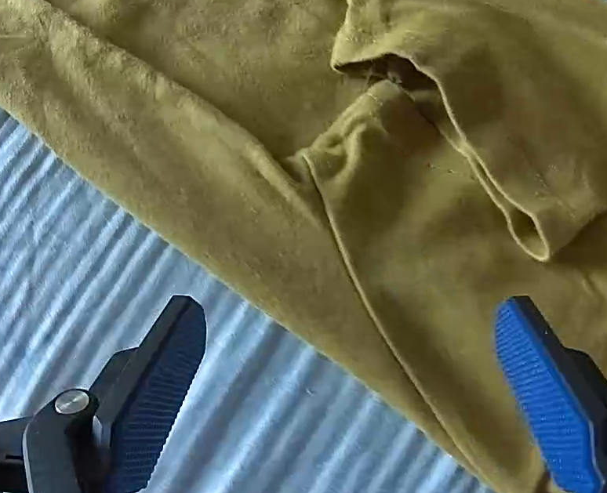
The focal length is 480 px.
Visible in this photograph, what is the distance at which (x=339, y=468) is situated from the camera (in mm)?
151

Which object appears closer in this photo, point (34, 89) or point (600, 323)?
point (600, 323)

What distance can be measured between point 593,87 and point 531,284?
0.295 ft

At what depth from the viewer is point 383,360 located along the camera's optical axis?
152mm

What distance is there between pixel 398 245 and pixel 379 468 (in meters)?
0.077

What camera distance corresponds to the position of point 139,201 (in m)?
0.170

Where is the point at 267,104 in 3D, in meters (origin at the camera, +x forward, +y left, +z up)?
(0.182, 0.014, 0.055)

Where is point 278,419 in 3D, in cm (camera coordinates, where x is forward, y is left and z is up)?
(15.6, 0.9, -5.9)

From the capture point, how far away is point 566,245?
0.158 metres

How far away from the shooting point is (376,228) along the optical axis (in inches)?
6.37

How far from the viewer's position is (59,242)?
0.564ft

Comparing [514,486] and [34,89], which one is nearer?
[514,486]

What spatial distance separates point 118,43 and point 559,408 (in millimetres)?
214

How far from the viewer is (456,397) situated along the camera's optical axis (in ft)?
0.481

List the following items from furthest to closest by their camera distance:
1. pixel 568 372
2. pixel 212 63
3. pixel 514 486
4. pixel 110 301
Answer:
pixel 212 63 > pixel 110 301 > pixel 514 486 > pixel 568 372

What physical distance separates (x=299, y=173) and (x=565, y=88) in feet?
0.372

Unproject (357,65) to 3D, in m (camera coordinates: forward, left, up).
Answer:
(0.181, -0.021, 0.071)

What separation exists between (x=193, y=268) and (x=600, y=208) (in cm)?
15.0

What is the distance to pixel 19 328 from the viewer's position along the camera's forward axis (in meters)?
0.162

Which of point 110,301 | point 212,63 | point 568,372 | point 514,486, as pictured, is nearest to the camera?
point 568,372

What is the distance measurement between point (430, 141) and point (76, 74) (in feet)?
0.497

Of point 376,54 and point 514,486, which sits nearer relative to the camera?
point 514,486

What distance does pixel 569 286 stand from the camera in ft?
0.510
